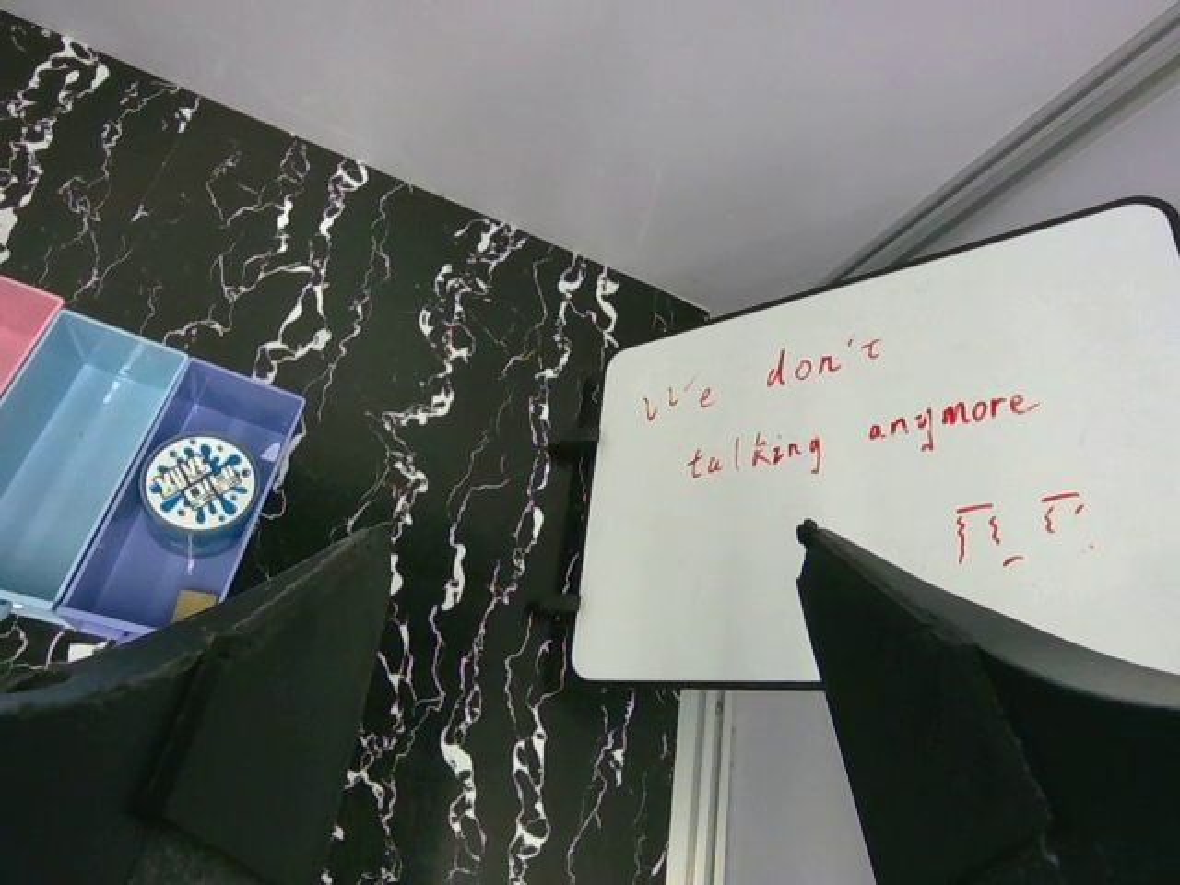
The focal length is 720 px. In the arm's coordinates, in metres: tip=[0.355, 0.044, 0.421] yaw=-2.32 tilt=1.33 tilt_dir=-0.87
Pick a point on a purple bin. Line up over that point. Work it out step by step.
Purple bin: at (129, 581)
Going straight down, the gripper lands at: (341, 708)
Error right in the image ≈ -0.140 m
Error up in the image ≈ 0.071 m
Image right, in the arm's axes = (cos(yaw), sin(yaw)) = (cos(-2.32), sin(-2.32)) = (-0.681, -0.732)
Image up, in the arm's axes = (-sin(yaw), cos(yaw)) = (0.732, -0.681)
Move = error right · image right + error up · image up = -0.140 · (-0.681, -0.732) + 0.071 · (0.732, -0.681) = (0.147, 0.054) m
Target = tip + move = (0.355, 0.044) + (0.147, 0.054) = (0.502, 0.098) m
Distance to move = √(0.147² + 0.054²) = 0.157 m
Already lined up (within 0.02 m)? 0.157 ≥ 0.02, so no
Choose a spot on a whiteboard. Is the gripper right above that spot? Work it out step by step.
Whiteboard: at (1029, 496)
Going straight down, the gripper lands at: (341, 708)
Error right in the image ≈ 0.324 m
Error up in the image ≈ 0.099 m
Image right, in the arm's axes = (cos(yaw), sin(yaw)) = (cos(-2.32), sin(-2.32)) = (-0.681, -0.732)
Image up, in the arm's axes = (-sin(yaw), cos(yaw)) = (0.732, -0.681)
Move = error right · image right + error up · image up = 0.324 · (-0.681, -0.732) + 0.099 · (0.732, -0.681) = (-0.148, -0.305) m
Target = tip + move = (0.355, 0.044) + (-0.148, -0.305) = (0.207, -0.261) m
Distance to move = √((-0.148)² + (-0.305)²) = 0.339 m
Lined up (within 0.02 m)? 0.339 ≥ 0.02, so no
